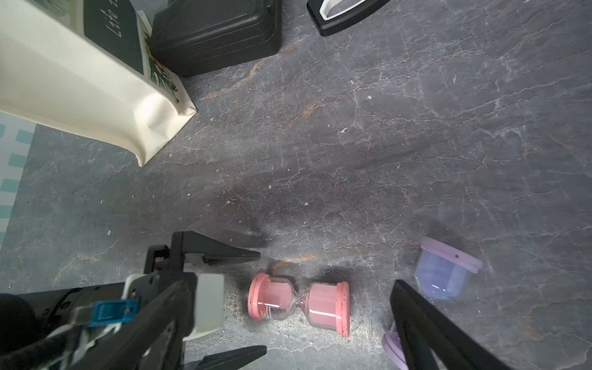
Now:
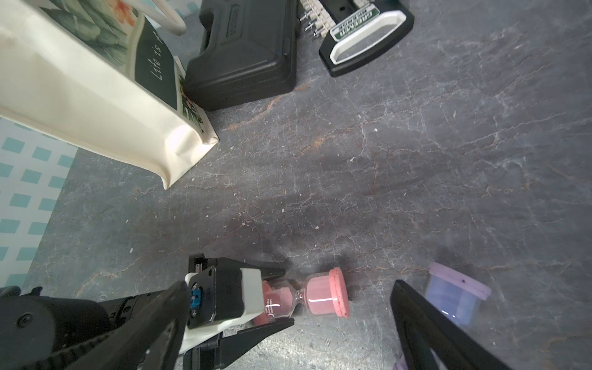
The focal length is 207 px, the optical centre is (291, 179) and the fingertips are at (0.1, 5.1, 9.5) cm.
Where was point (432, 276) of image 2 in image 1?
[423, 251]
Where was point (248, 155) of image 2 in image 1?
[230, 128]
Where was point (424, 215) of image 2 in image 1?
[417, 189]
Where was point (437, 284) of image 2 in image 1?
[429, 258]
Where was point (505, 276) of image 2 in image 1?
[495, 247]
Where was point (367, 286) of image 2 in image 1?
[357, 262]
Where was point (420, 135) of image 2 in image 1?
[417, 103]
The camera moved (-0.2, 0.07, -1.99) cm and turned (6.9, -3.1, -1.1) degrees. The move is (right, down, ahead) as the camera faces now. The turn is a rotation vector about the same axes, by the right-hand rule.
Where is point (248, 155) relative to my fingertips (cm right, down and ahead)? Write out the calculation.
In image 1: (230, 128)
Lens distortion: small
With the camera's turn undone = (230, 128) rotated by (-6.9, 3.1, 1.1) degrees = (244, 153)
Shift in x = 244 - 248 = -4 px, too small to triangulate
Depth by eye ≈ 34.0 cm
Right of the camera ≈ -7.1 cm
Down from the camera ≈ -3.6 cm
Offset = (right, down, depth) - fingertips = (-7.1, -3.6, 34.0) - (0.1, 5.1, 9.5) = (-7.2, -8.7, 24.5) cm
Between the fingers? no
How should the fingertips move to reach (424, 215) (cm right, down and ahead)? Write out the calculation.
In image 1: (417, 189)
Lens distortion: small, but non-square pixels can throw off triangulation
Depth by eye ≈ 22.6 cm
Right of the camera ≈ 14.5 cm
Down from the camera ≈ 3.7 cm
Offset = (right, down, depth) - fingertips = (14.5, 3.7, 22.6) - (0.1, 5.1, 9.5) = (14.4, -1.4, 13.1) cm
Between the fingers? no
